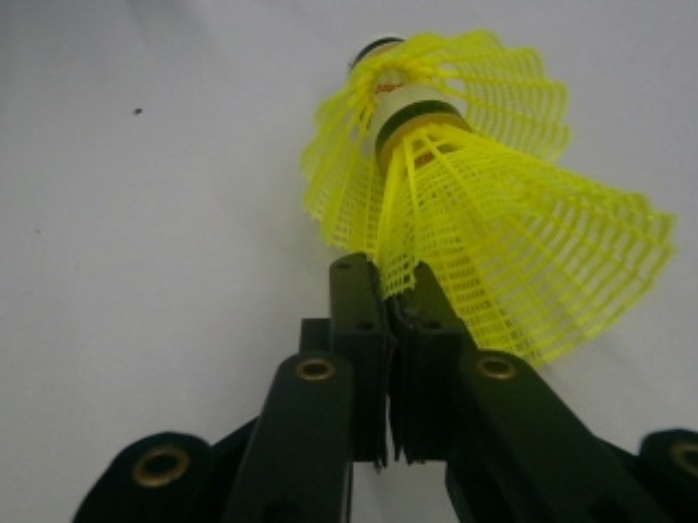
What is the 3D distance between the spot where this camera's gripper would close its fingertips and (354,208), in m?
0.022

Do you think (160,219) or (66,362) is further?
(160,219)

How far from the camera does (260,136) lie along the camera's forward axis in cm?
16.0

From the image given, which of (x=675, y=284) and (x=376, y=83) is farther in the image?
(x=675, y=284)

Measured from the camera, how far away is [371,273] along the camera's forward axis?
3.61 inches

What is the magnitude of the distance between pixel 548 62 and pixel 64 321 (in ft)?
0.673

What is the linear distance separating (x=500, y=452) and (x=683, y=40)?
0.835 feet

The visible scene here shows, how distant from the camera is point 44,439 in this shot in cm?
10.2

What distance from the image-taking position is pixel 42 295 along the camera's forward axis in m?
0.120

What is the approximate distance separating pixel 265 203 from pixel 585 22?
0.185m

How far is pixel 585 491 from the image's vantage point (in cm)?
4.8

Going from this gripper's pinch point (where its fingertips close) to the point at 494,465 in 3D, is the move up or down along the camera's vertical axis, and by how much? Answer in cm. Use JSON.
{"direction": "down", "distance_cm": 1.8}

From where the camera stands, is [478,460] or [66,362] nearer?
[478,460]

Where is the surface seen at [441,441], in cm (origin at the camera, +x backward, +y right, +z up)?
(-7.7, 1.5, -2.9)

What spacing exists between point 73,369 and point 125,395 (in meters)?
0.015

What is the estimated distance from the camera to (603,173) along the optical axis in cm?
17.0

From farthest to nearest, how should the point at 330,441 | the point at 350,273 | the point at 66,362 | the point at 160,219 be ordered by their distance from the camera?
the point at 160,219
the point at 66,362
the point at 350,273
the point at 330,441

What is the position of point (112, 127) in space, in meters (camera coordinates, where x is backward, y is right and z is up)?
(-0.154, -0.079, 0.045)

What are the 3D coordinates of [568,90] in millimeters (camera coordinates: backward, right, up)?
(-194, 89, 70)

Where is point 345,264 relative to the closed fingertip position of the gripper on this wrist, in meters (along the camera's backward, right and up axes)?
(0.018, -0.006, 0.006)

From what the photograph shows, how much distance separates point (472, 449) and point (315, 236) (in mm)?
85

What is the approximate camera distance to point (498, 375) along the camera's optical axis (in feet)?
0.223

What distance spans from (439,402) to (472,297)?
39 mm

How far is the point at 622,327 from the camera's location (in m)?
0.136

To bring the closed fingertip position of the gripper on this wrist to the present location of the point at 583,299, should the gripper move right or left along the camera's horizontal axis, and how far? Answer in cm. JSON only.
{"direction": "right", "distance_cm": 5.2}

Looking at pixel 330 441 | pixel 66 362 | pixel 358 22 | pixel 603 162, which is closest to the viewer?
pixel 330 441

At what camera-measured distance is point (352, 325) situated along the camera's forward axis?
0.244 feet
